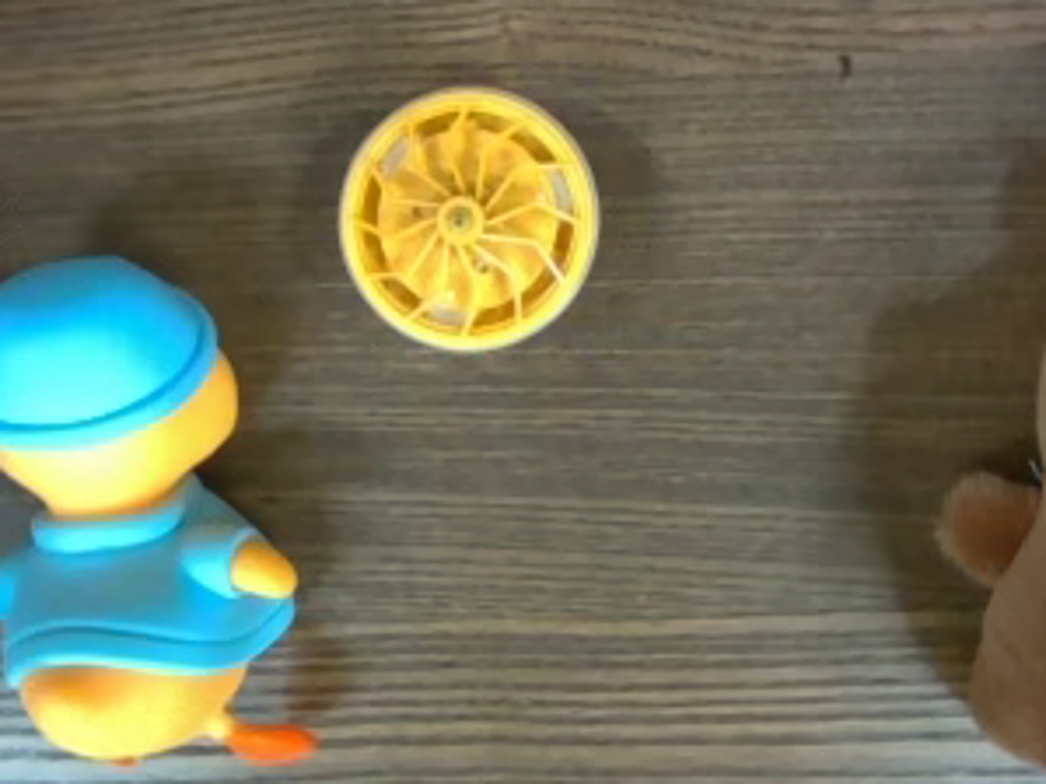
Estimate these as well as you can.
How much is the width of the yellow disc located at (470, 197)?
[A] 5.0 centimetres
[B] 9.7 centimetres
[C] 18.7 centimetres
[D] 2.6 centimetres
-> [A] 5.0 centimetres
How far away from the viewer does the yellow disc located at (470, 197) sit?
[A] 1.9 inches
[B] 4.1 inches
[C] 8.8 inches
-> [C] 8.8 inches
